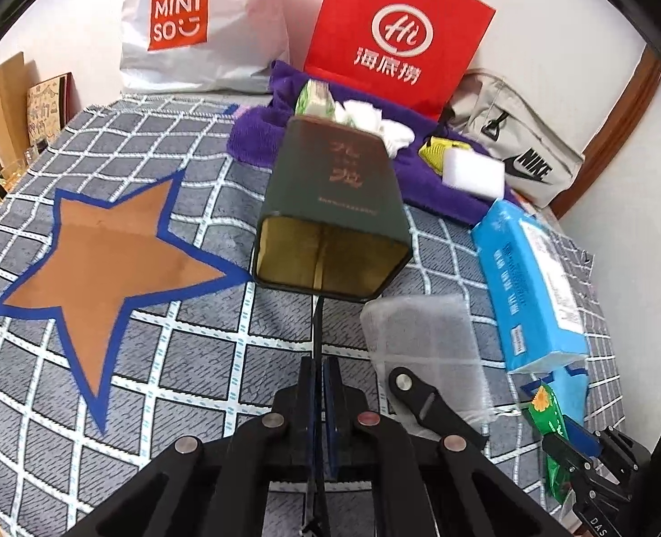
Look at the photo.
[request] Tell me if the dark green tin at <335, 216> is beyond 9 in from the camera. True or false?
[reply] false
[request] Which one is deeper in the image, the white sponge at <473, 178> or the beige Nike bag at <516, 157>?
[reply] the beige Nike bag
[request] farther from camera: the black watch strap at <318, 329> or the purple towel at <412, 189>?
[reply] the purple towel
[request] what is the distance from camera to pixel <532, 220> minus the distance to pixel <256, 387>
[reply] around 4.2 in
[request] Q: distance between the white sponge at <473, 178> and the dark green tin at <335, 216>?
[reply] around 9.5 in
[request] Looking at this photo, is pixel <209, 371> or pixel <487, 368> farther from where the picture was taken?
[reply] pixel <487, 368>
[request] Compare pixel <492, 288> with pixel <533, 150>: which one is closer to the camera?
[reply] pixel <492, 288>
